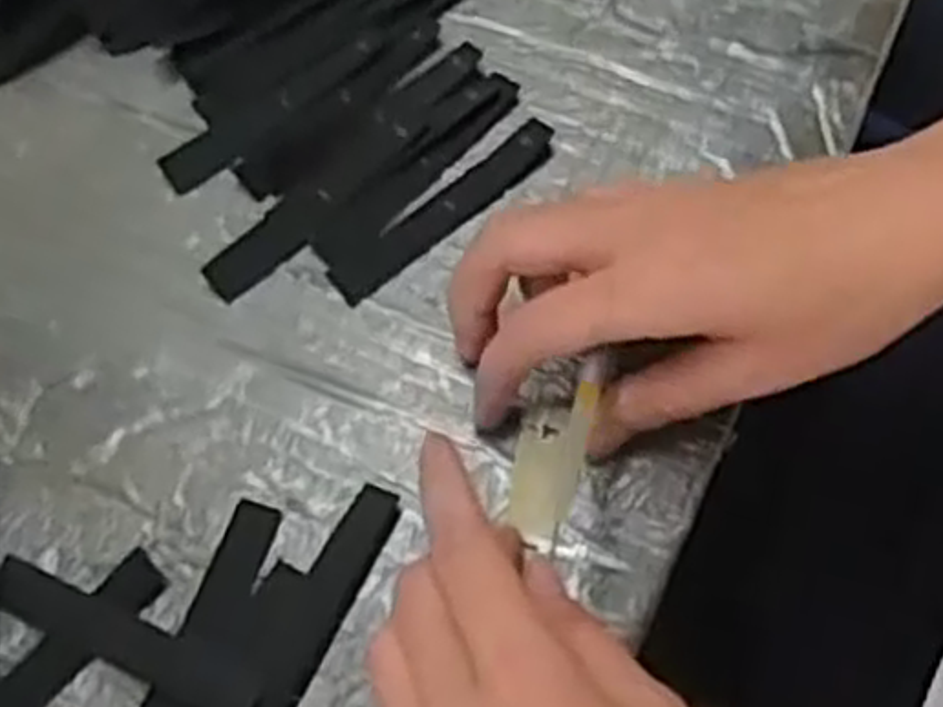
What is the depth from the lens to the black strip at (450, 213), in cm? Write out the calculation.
Opposite edges: (330, 285), (553, 143)
Actual span parallel to the image plane: about 8.9 cm
Span in pixels = sqrt((553 - 330)^2 + (285 - 143)^2) = 264 px
Focal length: about 1310 px
Depth = focal length * actual span / span in pixels = 1310 * 8.9 / 264 = 44.2 cm
